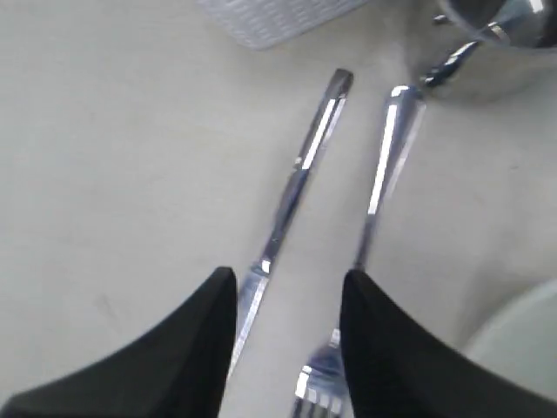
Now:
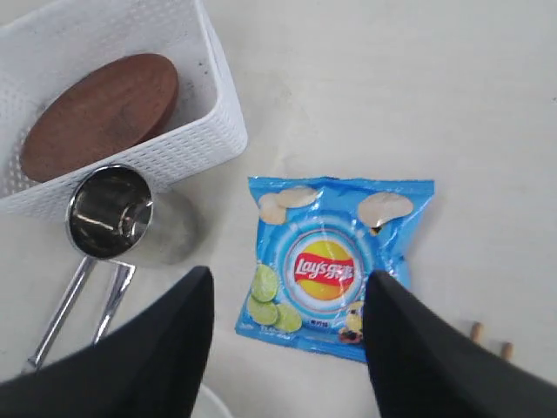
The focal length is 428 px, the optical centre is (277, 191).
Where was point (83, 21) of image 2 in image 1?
out of view
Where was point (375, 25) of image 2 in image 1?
out of view
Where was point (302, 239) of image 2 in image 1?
out of view
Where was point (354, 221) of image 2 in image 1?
out of view
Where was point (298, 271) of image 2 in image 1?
out of view
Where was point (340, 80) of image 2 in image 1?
out of view
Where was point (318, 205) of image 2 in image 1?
out of view
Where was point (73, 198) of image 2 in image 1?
out of view
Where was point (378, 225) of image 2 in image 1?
out of view
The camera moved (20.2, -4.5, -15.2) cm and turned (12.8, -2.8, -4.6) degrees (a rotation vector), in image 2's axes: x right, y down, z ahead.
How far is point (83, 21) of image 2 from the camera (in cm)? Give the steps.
Match in image 1: out of view, so can't triangulate
Estimated depth ≈ 36.9 cm
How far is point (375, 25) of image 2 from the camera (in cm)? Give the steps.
Match in image 1: out of view, so can't triangulate
Estimated depth ≈ 36.8 cm
